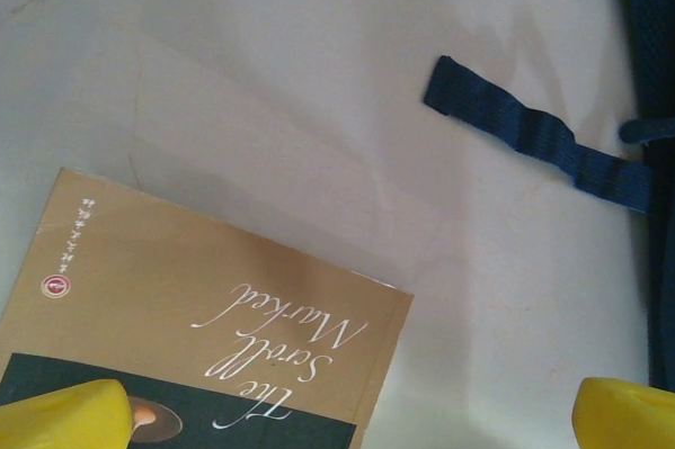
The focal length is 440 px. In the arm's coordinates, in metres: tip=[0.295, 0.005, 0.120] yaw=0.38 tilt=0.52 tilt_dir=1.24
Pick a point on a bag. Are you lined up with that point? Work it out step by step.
Bag: pixel (662, 187)
Spot straight below the gripper: (272, 315)
Offset right in the image ≈ 0.223 m
Offset up in the image ≈ 0.052 m
Image right, in the arm's axes = (cos(yaw), sin(yaw)) = (cos(0.38), sin(0.38)) = (0.929, 0.371)
Image up, in the arm's axes = (-sin(yaw), cos(yaw)) = (-0.371, 0.929)
Move = offset right · image right + offset up · image up = 0.223 · (0.929, 0.371) + 0.052 · (-0.371, 0.929) = (0.188, 0.131) m
New position = tip + move = (0.295, 0.005) + (0.188, 0.131) = (0.483, 0.136) m
Length of the move = √(0.188² + 0.131²) = 0.229 m
Lined up (within 0.02 m)? 0.229 ≥ 0.02, so no
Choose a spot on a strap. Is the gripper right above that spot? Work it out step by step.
Strap: pixel (459, 92)
Spot straight below the gripper: (272, 315)
Offset right in the image ≈ 0.096 m
Offset up in the image ≈ 0.097 m
Image right, in the arm's axes = (cos(yaw), sin(yaw)) = (cos(0.38), sin(0.38)) = (0.929, 0.371)
Image up, in the arm's axes = (-sin(yaw), cos(yaw)) = (-0.371, 0.929)
Move = offset right · image right + offset up · image up = 0.096 · (0.929, 0.371) + 0.097 · (-0.371, 0.929) = (0.053, 0.126) m
New position = tip + move = (0.295, 0.005) + (0.053, 0.126) = (0.348, 0.131) m
Length of the move = √(0.053² + 0.126²) = 0.137 m
Lined up (within 0.02 m)? 0.137 ≥ 0.02, so no
